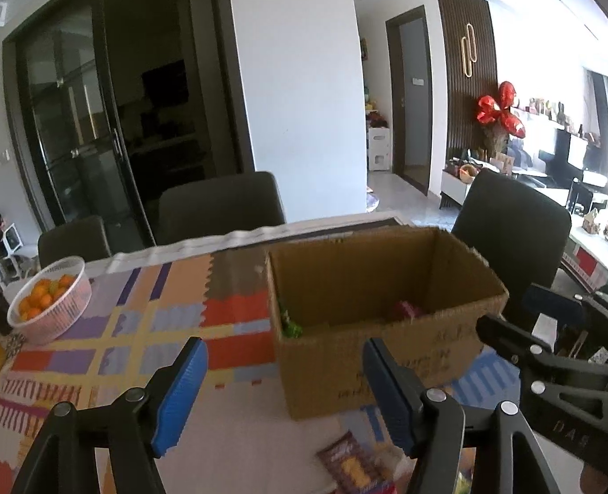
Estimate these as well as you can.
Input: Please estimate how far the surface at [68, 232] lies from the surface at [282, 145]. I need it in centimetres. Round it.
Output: About 103 cm
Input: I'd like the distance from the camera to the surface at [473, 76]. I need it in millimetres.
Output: About 1777 mm
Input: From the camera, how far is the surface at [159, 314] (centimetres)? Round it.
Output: About 43 cm
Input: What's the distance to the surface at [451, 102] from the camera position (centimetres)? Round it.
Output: About 195 cm
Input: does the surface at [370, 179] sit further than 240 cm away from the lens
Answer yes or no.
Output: Yes
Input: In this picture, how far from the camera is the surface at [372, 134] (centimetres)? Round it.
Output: About 326 cm
